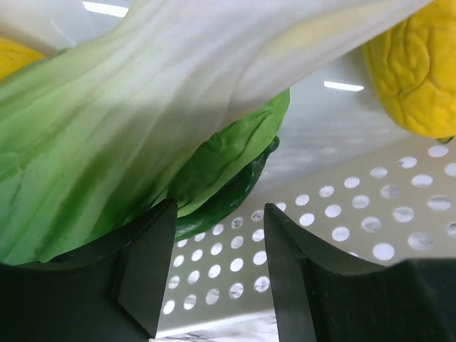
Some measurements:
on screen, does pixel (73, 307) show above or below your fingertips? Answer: In the photo, pixel (73, 307) is below the fingertips.
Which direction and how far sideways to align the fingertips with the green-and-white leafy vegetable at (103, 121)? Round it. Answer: Estimate: 0.04 metres left.
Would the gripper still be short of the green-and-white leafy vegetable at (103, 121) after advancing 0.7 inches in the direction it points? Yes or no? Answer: No.
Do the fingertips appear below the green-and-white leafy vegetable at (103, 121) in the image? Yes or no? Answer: Yes.
